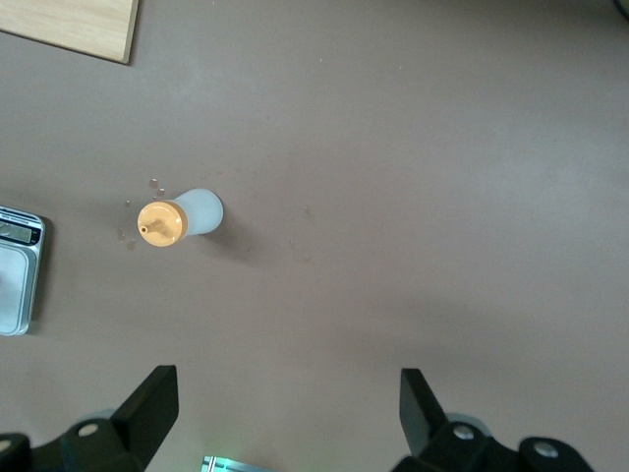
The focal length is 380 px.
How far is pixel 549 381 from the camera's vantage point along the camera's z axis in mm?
637

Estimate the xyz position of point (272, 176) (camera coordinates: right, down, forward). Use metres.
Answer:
(-0.068, -0.095, 0.589)

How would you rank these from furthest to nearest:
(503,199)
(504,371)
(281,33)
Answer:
(504,371), (503,199), (281,33)

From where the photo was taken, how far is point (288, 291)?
0.62 meters

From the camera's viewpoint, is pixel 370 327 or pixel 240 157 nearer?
pixel 240 157

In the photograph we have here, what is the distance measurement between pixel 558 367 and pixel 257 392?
0.51m

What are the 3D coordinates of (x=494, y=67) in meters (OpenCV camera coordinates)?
(0.263, -0.252, 0.558)

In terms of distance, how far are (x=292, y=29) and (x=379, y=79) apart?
0.15m

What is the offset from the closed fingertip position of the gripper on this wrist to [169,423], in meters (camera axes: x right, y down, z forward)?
(-0.044, 0.010, -0.023)

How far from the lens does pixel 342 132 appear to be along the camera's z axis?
57.6 cm

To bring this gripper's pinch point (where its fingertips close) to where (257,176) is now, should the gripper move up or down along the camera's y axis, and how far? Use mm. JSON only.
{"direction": "up", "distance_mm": 154}

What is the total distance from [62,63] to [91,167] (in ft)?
0.51

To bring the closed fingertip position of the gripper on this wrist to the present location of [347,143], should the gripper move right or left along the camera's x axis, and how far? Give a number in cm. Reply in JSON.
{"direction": "right", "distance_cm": 5.7}

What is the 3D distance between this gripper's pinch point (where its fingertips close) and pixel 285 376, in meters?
0.51

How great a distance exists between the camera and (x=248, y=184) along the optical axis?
0.59m

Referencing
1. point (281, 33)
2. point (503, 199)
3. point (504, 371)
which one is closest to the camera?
point (281, 33)

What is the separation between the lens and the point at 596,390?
63.9 cm

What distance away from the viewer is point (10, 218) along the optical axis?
0.58m

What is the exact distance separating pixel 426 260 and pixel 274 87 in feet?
1.16

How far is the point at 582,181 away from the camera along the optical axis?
58.4cm

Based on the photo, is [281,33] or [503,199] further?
[503,199]

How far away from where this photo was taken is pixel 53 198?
23.58 inches

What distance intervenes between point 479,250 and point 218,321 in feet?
1.44

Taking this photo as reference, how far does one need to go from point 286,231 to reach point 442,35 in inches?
14.62

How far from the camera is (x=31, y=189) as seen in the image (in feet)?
1.96

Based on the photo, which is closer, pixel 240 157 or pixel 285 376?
pixel 240 157

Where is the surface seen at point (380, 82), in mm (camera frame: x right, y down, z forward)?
(95, -231, 563)
